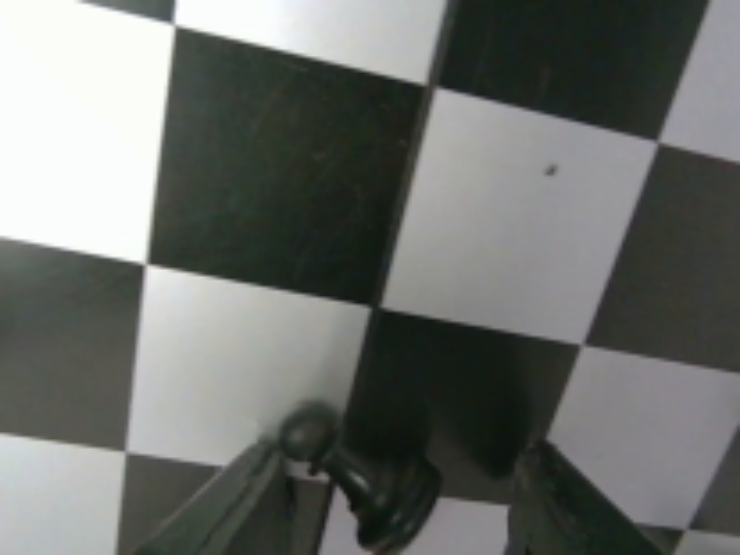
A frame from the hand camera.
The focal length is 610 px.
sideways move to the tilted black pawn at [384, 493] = left: 0.2 cm
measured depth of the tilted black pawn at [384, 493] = 9.1 cm
